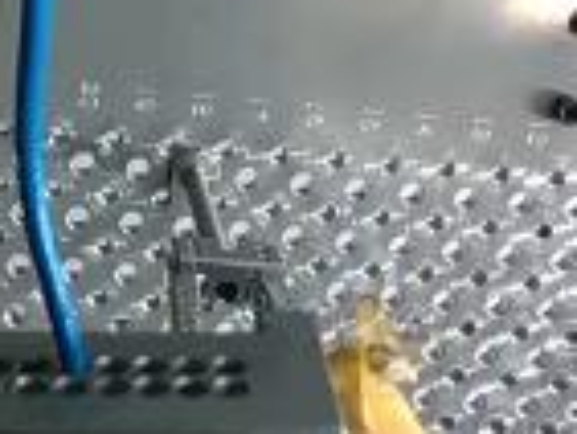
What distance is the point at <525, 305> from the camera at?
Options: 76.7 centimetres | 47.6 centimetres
47.6 centimetres
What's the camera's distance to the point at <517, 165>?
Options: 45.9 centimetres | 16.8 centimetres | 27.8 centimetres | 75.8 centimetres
45.9 centimetres
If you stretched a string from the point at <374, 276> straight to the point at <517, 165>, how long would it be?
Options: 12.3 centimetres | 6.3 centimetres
6.3 centimetres
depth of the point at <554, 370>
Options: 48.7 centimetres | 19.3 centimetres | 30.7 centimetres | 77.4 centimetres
48.7 centimetres
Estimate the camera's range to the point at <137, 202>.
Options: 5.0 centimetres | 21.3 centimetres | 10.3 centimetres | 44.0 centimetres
44.0 centimetres
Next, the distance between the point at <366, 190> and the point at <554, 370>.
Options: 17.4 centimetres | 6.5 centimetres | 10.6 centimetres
10.6 centimetres
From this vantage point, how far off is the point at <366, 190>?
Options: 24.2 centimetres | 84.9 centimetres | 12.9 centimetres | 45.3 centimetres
45.3 centimetres
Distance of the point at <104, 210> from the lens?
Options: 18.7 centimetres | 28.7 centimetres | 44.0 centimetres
44.0 centimetres
